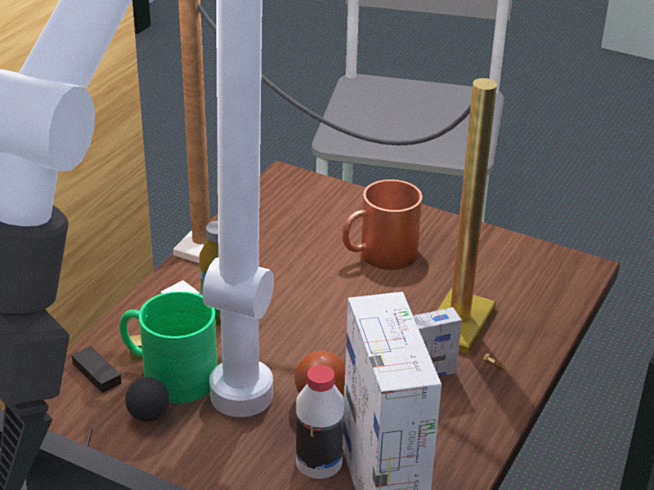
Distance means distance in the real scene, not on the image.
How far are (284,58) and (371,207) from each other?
2708 millimetres

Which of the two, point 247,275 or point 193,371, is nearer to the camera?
point 247,275

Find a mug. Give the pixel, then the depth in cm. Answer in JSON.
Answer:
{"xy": [176, 354], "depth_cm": 142.6}

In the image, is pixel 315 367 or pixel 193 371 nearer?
pixel 315 367

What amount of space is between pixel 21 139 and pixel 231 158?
1.602 ft

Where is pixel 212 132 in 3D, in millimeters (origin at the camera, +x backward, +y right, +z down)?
(-3844, -370, -362)

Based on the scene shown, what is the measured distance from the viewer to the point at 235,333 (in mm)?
1393

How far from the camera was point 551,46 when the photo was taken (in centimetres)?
440.7

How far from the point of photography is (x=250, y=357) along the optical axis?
1.42 m

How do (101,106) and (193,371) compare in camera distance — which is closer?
(193,371)

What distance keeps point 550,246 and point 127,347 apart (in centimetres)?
64.7

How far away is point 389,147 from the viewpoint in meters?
2.89

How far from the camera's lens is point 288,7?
464.5cm

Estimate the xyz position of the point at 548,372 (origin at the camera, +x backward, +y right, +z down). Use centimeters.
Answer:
(-153.0, 28.3, 16.4)

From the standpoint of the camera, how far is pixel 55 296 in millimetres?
866

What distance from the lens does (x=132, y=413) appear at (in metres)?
1.42

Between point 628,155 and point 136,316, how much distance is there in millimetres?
2621

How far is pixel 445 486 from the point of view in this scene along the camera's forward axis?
1.37m
